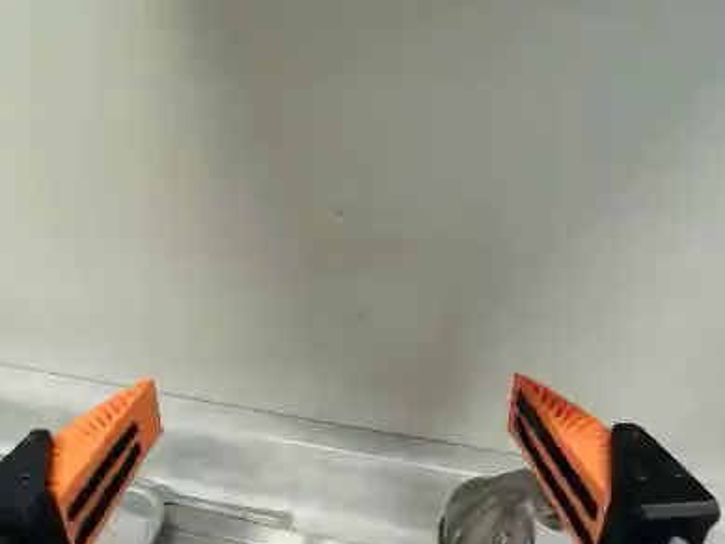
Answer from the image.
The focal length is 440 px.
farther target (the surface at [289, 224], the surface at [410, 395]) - The surface at [410, 395].
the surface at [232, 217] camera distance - 10.9 inches.
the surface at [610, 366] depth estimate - 11.9 inches.
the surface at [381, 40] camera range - 8.3 inches.
